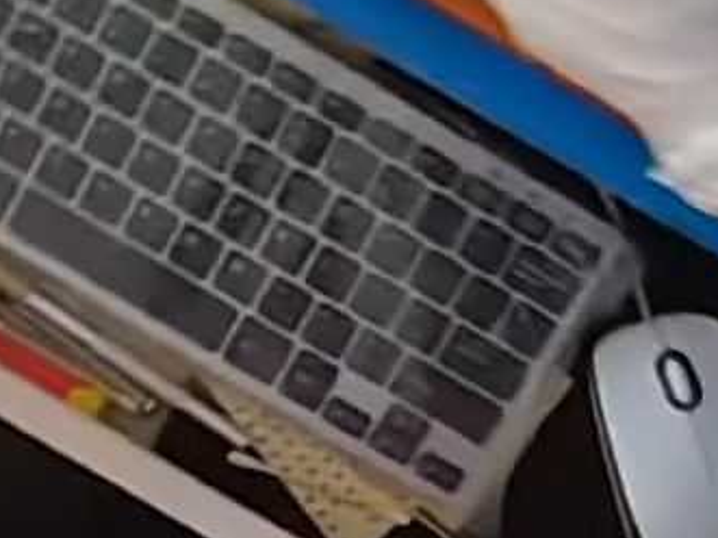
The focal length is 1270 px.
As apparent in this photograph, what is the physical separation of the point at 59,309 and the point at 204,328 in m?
0.05

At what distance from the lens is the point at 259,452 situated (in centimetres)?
46.7

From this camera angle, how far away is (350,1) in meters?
0.45

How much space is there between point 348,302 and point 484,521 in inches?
3.76

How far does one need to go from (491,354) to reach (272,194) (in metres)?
0.10

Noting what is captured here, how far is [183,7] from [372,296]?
0.12 meters

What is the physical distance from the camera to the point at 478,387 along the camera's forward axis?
464mm

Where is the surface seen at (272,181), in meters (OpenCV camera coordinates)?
(-0.032, -0.032, 0.462)

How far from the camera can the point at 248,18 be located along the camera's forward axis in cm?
46.1

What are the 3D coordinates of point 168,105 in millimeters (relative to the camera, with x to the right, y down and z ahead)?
(-69, -59, 461)

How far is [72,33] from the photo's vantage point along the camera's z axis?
0.46 m

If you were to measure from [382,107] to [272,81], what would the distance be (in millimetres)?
41

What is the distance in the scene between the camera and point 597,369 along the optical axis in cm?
46.3

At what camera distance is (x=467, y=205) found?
18.18 inches

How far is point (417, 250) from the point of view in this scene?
0.46 meters

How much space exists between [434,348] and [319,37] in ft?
0.39

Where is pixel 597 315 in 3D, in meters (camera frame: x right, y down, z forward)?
(0.086, 0.017, 0.466)

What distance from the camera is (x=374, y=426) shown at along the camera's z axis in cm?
46.5
